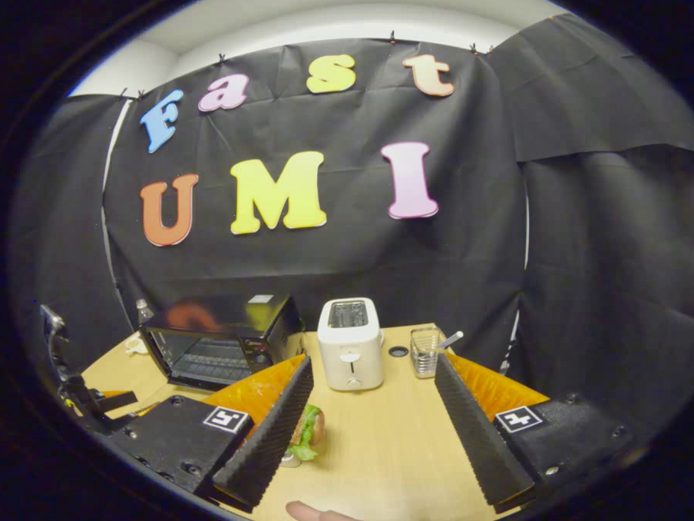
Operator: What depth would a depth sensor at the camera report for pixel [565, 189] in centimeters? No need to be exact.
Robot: The depth is 52 cm.
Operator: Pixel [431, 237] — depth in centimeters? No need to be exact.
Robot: I'd estimate 81 cm.
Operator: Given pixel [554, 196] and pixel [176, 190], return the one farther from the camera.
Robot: It's pixel [176, 190].
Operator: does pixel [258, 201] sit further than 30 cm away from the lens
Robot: yes
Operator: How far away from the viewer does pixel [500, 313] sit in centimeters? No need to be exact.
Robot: I'd estimate 84 cm.
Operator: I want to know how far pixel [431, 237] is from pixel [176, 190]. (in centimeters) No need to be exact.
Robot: 99 cm or so.
